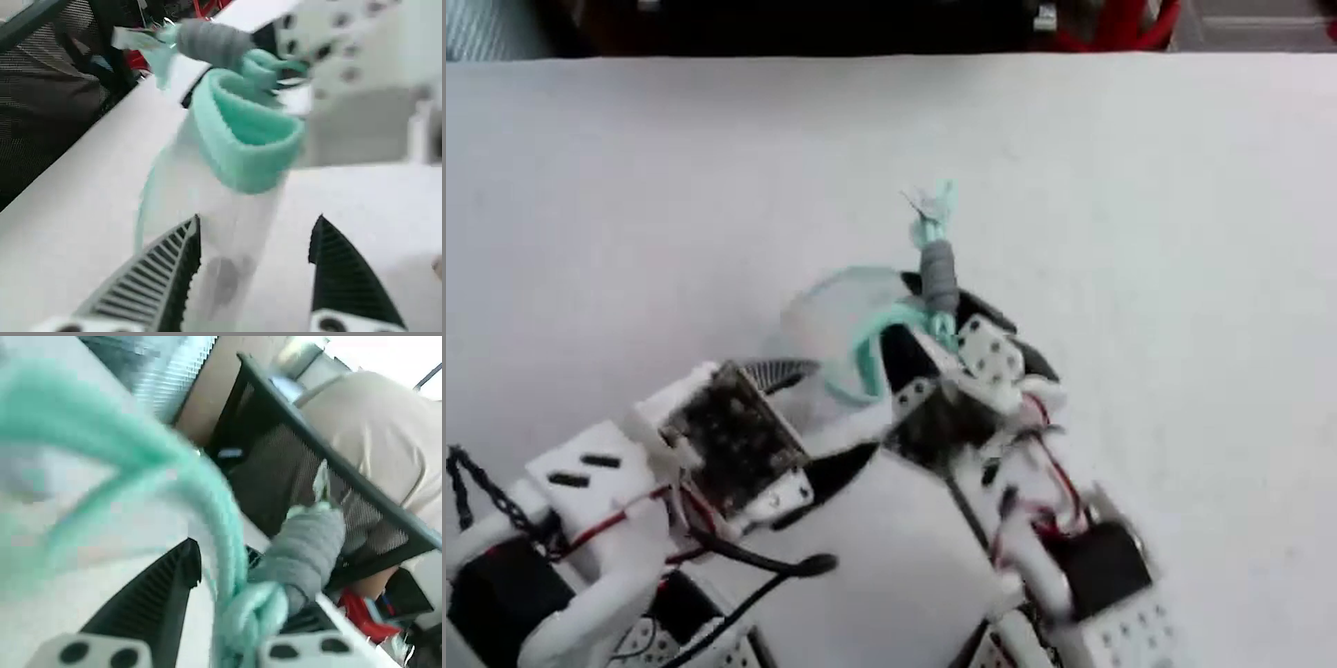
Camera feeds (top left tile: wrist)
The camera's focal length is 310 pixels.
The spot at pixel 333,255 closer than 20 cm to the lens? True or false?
true
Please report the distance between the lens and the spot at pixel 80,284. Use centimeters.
39.2 cm
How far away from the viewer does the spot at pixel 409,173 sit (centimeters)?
31.2 cm
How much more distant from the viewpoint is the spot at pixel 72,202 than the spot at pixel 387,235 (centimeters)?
19.7 cm
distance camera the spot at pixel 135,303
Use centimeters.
8.6 cm
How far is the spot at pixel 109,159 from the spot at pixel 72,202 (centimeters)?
8.7 cm
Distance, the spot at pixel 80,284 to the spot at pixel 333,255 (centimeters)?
37.6 cm
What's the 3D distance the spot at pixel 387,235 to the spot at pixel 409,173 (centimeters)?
7.0 cm
